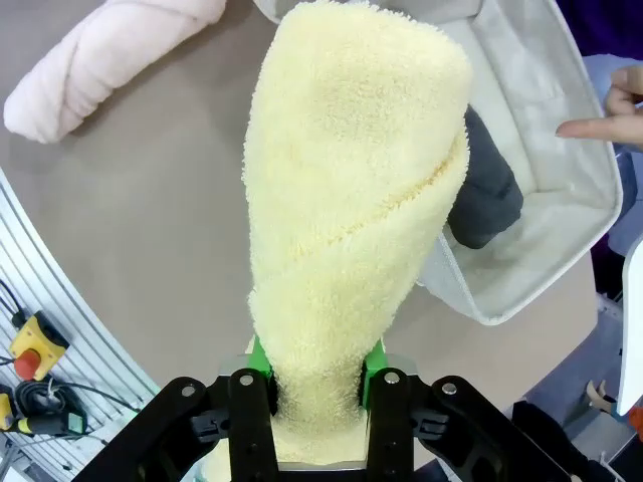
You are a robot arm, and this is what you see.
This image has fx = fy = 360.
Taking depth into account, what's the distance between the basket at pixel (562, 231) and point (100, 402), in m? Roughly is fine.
approximately 0.72 metres
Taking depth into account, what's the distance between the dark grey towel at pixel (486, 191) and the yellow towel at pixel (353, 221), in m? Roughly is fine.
approximately 0.26 metres
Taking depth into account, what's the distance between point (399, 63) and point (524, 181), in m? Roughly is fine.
approximately 0.39 metres
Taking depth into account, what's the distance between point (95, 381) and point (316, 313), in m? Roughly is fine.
approximately 0.59 metres
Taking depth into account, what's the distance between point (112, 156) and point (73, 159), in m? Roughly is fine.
approximately 0.04 metres
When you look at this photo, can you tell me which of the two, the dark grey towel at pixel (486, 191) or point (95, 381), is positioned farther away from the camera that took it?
point (95, 381)
